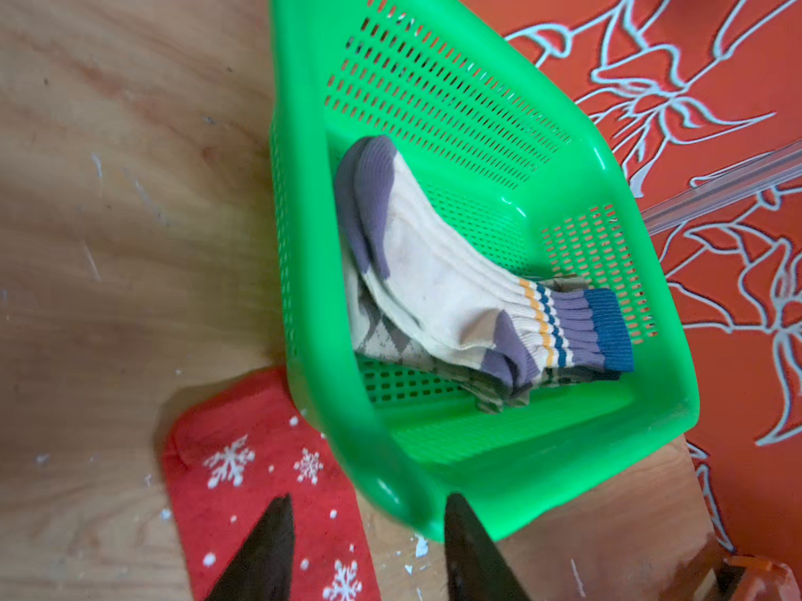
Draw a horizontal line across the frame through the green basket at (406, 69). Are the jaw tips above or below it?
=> below
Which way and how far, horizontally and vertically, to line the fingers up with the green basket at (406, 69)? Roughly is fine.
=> 3 centimeters to the right, 11 centimeters up
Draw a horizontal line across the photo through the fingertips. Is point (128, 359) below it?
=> no
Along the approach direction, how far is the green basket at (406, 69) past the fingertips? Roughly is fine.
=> 21 centimeters
